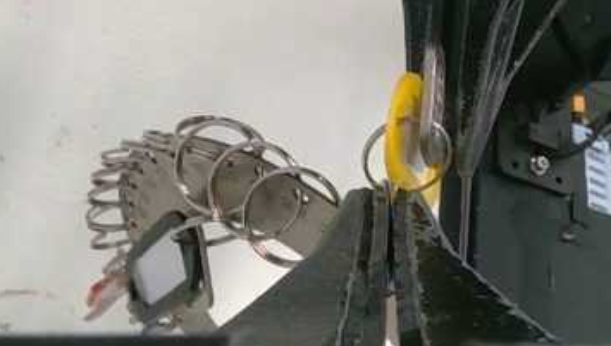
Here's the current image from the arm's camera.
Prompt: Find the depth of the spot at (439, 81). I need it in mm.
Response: 165 mm.

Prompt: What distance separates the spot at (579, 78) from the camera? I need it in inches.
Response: 20.9 in.

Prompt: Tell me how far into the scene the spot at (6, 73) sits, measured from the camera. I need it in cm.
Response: 42.3 cm.

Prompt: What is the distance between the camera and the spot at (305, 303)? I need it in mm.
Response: 89 mm.

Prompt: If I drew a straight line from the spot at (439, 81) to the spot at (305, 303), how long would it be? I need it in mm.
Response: 89 mm.

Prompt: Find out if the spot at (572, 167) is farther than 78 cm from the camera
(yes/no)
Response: No.

